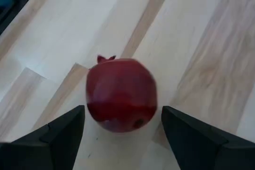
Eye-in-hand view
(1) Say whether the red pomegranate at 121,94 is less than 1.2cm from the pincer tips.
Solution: no
